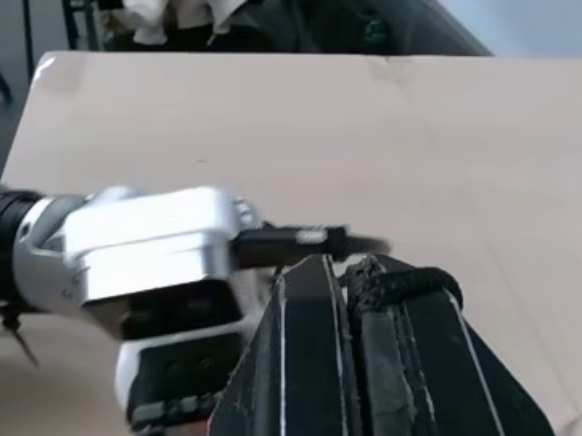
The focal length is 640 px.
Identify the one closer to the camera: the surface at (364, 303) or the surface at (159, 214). the surface at (364, 303)
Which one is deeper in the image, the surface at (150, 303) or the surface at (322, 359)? the surface at (150, 303)
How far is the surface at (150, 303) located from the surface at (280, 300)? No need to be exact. ~131 mm
